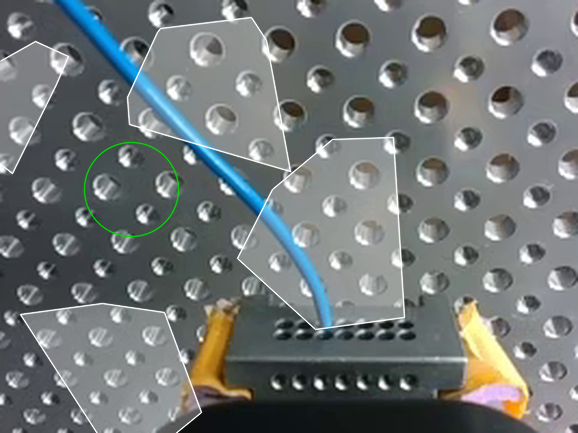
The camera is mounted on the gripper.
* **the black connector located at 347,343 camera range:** 0.114 meters
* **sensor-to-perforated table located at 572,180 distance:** 0.186 meters
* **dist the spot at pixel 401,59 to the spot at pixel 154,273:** 0.109 meters
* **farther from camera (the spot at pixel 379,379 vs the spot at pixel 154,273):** the spot at pixel 154,273
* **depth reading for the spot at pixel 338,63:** 0.178 meters
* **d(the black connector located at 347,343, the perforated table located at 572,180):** 0.108 meters
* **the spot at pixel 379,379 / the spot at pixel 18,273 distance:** 0.163 meters
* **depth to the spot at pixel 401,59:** 0.175 meters
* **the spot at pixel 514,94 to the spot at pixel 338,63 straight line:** 0.050 meters
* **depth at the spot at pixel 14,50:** 0.189 meters
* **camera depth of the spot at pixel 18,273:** 0.231 meters
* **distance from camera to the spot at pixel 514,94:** 0.180 meters
